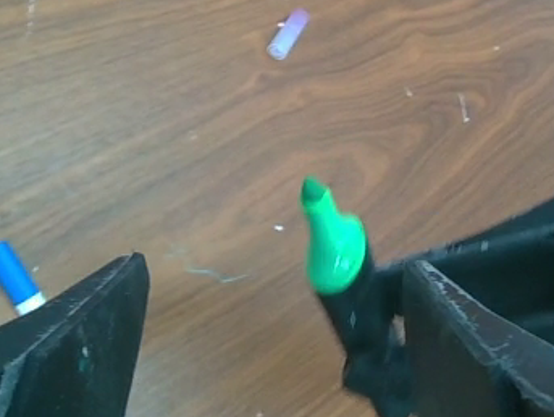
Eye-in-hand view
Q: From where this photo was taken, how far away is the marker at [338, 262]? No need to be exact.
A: 16 cm
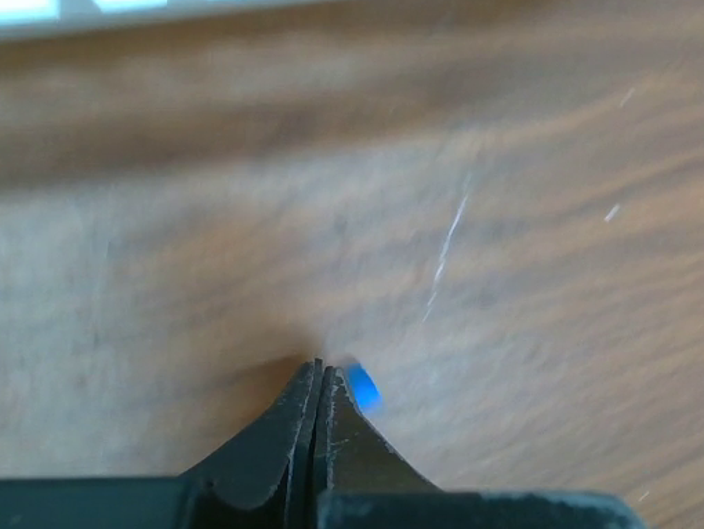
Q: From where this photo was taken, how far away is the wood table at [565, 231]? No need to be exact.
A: 17 cm
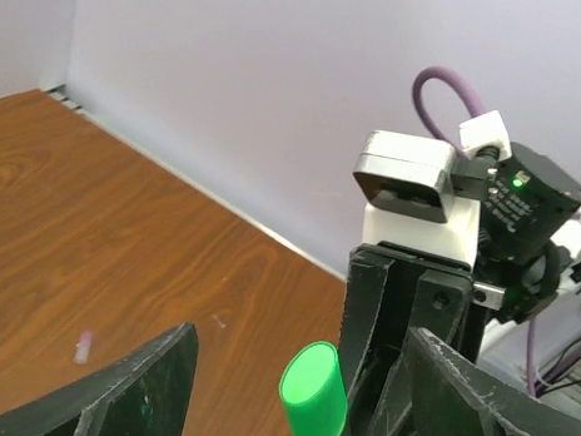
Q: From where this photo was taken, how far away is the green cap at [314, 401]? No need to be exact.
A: 15 cm
